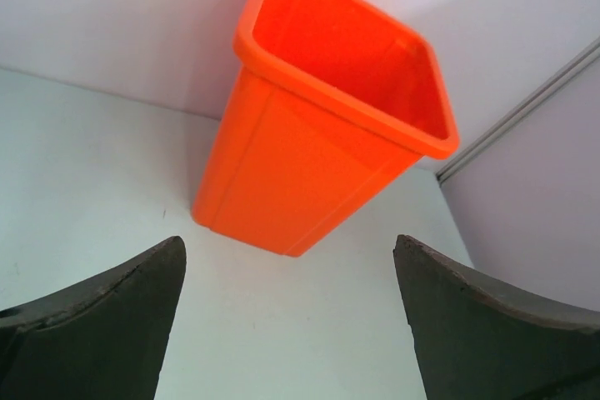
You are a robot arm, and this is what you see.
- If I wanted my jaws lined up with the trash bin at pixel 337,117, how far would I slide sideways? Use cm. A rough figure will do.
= right 5
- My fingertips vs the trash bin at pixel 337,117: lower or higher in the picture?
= lower
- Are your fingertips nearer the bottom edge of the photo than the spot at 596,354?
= no
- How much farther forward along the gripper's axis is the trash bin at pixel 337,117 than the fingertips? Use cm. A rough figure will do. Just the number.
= 25
